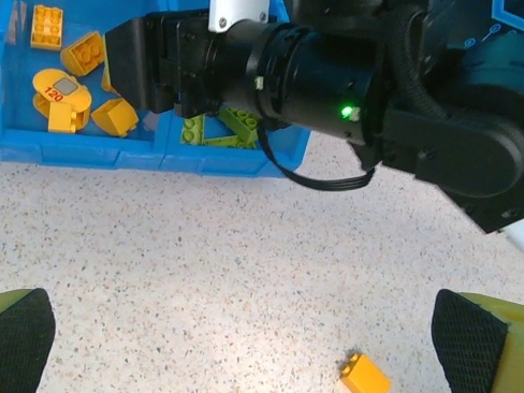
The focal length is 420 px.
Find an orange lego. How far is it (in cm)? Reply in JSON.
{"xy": [47, 19], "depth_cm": 48.6}
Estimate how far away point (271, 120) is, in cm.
25.5
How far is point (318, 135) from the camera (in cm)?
58.4
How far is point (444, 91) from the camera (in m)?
0.175
